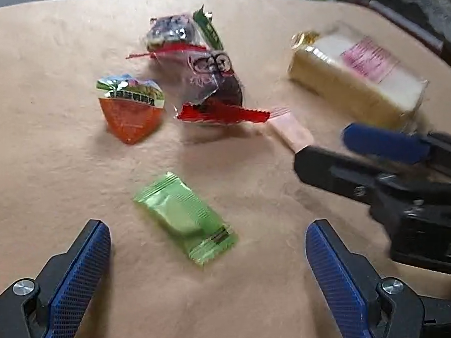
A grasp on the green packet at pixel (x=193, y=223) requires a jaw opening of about 2.2 centimetres.
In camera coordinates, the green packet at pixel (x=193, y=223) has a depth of 13.3 centimetres.
